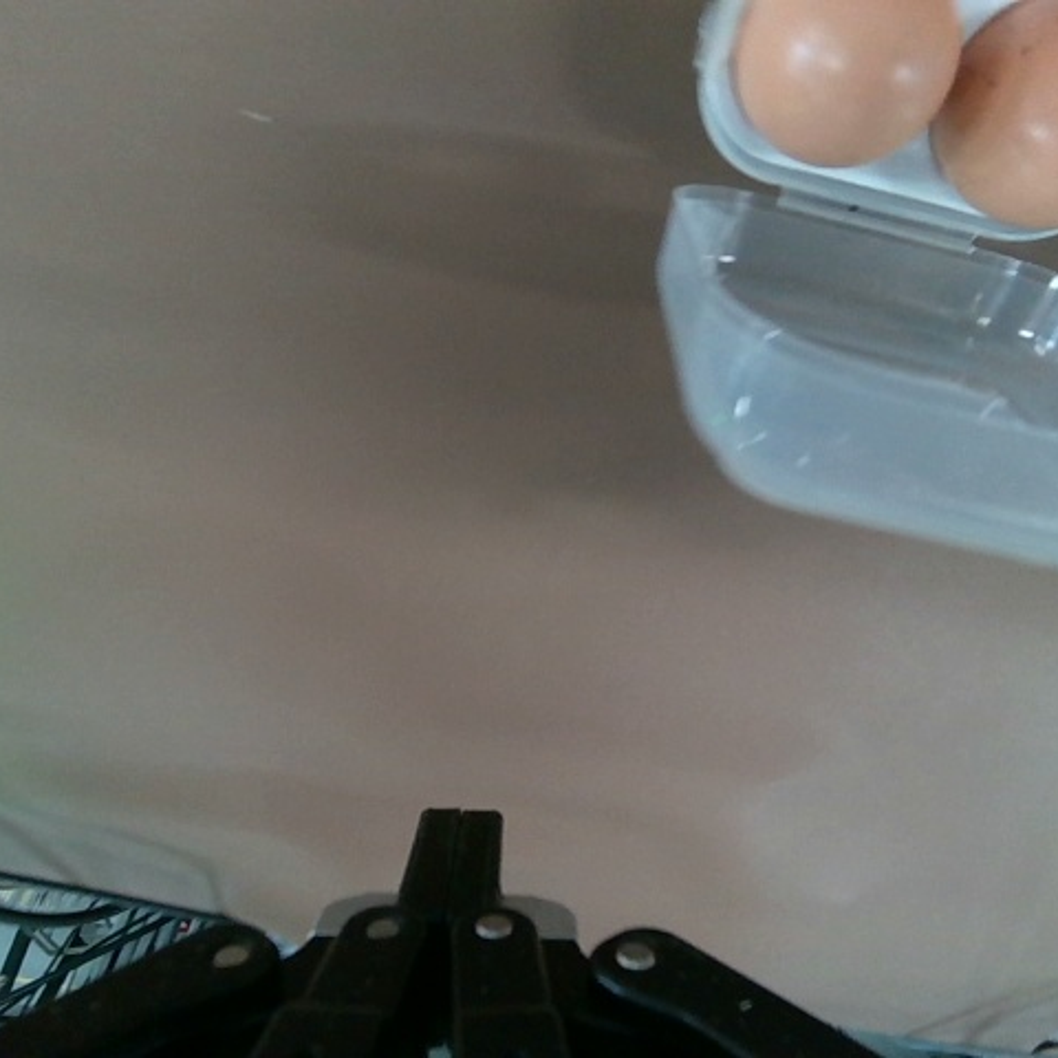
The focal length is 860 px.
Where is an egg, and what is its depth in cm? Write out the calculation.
Location: (838, 78)
Endpoints: (735, 83), (951, 83)
Size in pixels = 951 - 735 = 216 px
True size: about 4.3 cm
Distance from the camera = focal length * true size / size in pixels = 860 * 4.3 / 216 = 17.1 cm
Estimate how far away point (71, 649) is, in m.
0.411
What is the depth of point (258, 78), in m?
0.223
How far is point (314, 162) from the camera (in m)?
0.237
